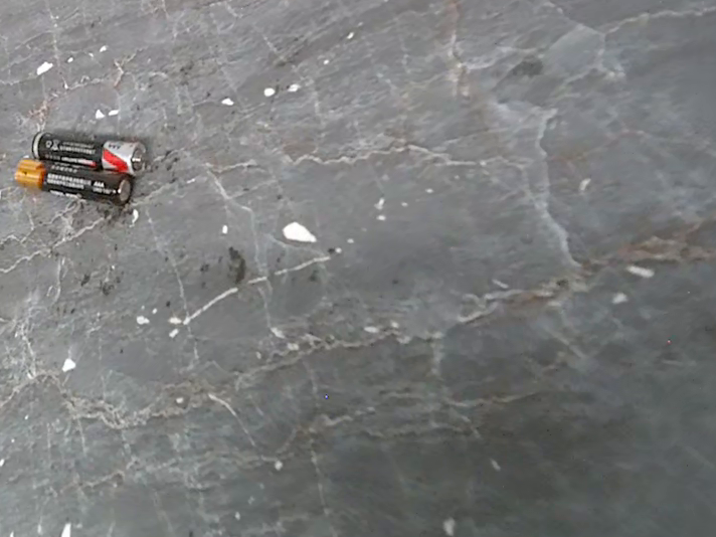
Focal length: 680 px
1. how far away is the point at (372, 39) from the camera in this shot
8.5 in.
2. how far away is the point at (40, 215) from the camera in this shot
8.3 in.
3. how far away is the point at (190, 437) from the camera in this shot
7.1 in.
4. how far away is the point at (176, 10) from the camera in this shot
9.2 in.
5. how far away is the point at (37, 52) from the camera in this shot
9.4 in.
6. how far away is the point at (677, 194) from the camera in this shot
7.4 in.
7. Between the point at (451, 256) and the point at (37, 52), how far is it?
6.6 in.
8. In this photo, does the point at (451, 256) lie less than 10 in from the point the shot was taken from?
Yep.
